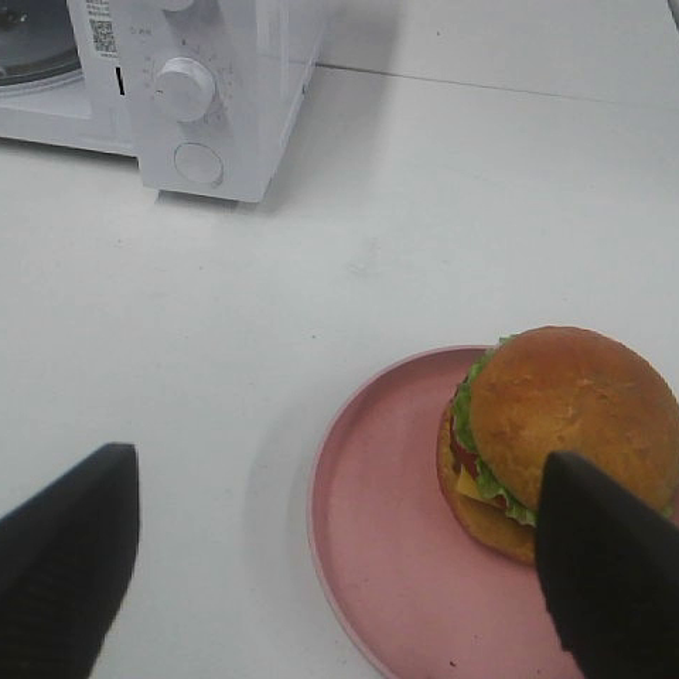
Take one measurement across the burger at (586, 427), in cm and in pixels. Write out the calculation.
Real size ≈ 11.5 cm
Edges: (441, 479), (674, 396)
Size in the image = sqrt((674 - 441)^2 + (479 - 396)^2) = 247 px
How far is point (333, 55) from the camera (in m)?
0.706
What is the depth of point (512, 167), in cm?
59.6
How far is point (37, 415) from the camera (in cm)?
41.1
